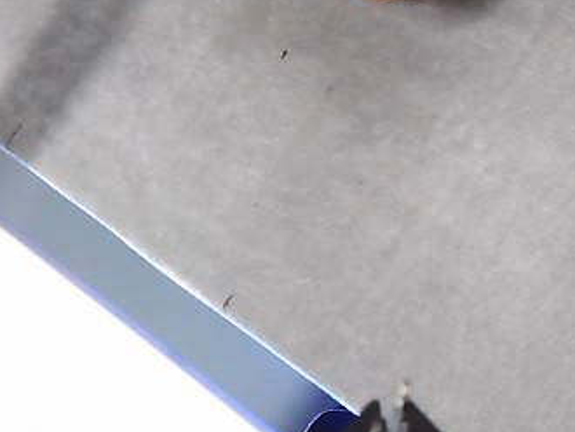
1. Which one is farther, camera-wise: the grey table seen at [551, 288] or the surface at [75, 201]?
the surface at [75, 201]
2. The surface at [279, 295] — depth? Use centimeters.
45.1 centimeters
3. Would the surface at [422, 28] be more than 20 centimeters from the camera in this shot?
yes
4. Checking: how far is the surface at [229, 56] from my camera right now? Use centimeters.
52.0 centimeters
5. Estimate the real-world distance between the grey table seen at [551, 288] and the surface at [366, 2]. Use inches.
8.4 inches
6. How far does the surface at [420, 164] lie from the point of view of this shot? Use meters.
0.434 meters
